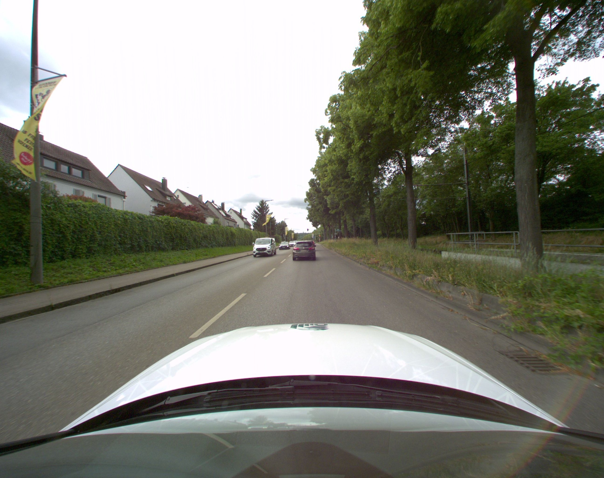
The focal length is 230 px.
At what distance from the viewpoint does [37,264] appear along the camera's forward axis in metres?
9.53

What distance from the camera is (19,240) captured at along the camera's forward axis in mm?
9141

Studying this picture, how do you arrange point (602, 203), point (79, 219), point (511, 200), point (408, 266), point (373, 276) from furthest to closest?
point (511, 200) > point (602, 203) > point (79, 219) > point (373, 276) > point (408, 266)

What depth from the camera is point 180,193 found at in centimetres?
4806

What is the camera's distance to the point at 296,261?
16412 mm

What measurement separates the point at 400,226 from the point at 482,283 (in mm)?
43589

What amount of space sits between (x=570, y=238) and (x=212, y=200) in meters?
69.2

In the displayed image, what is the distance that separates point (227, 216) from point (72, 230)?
57.9 meters

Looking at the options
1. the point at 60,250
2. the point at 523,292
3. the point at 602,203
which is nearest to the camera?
the point at 523,292

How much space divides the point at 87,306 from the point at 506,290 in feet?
33.1

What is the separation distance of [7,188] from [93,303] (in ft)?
23.5

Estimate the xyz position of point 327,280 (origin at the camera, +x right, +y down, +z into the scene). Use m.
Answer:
(0.78, 1.59, 8.45)

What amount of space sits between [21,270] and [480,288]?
50.7 ft

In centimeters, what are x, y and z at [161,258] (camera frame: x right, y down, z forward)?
(-992, 142, 1543)

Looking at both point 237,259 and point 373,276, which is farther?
point 237,259

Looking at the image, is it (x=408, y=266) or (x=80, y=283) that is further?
(x=80, y=283)

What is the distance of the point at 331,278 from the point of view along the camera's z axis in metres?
8.92

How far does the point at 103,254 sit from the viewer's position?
12.8 meters

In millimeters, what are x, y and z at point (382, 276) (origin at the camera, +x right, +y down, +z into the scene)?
(3086, 1568, 9192)

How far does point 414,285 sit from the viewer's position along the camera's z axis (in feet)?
22.1

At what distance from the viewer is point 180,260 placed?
17.3m

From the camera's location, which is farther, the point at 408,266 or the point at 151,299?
the point at 408,266

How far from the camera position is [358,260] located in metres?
14.3
